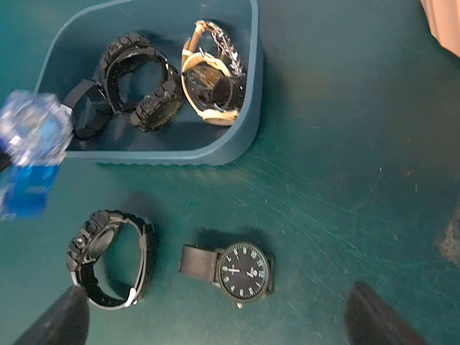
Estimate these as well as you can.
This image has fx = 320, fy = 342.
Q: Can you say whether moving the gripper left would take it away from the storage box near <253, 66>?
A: yes
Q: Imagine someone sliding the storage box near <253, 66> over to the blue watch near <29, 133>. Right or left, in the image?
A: left
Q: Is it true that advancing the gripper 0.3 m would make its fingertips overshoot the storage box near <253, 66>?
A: yes
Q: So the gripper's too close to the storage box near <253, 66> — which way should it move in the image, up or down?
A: down
